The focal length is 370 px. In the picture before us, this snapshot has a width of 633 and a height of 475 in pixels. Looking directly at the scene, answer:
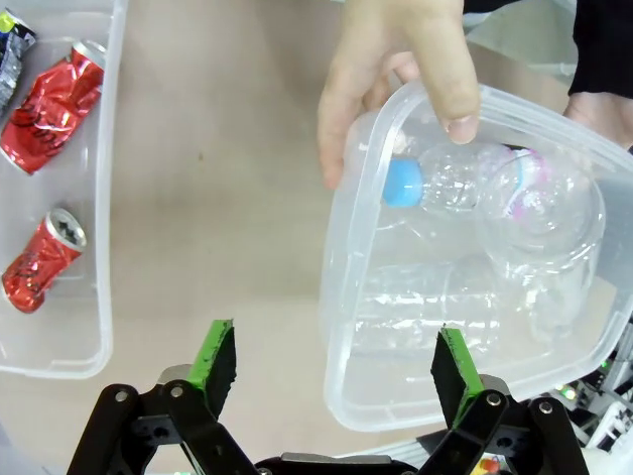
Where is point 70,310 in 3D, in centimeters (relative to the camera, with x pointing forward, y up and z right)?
(31.1, -7.3, -25.2)

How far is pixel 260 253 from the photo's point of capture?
379mm

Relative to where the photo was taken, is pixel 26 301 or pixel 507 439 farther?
pixel 26 301

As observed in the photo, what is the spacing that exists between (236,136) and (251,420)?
33.9cm

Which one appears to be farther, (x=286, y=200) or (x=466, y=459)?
(x=286, y=200)

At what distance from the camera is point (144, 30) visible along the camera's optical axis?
0.273 metres

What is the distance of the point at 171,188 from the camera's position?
12.82 inches

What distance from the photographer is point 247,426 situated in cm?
42.1

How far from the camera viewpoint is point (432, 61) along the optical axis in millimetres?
153

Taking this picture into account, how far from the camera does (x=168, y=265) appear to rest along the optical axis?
34.3 cm

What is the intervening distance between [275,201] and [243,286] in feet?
0.316

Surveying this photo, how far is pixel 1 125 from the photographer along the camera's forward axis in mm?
234

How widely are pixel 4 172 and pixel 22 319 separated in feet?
0.500

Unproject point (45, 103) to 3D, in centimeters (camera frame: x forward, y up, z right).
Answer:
(22.8, 11.2, -22.1)

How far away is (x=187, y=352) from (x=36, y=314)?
0.571 ft

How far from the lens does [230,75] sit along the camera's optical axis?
320 millimetres

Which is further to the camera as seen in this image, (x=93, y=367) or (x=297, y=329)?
(x=297, y=329)

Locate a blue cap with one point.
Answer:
(403, 183)
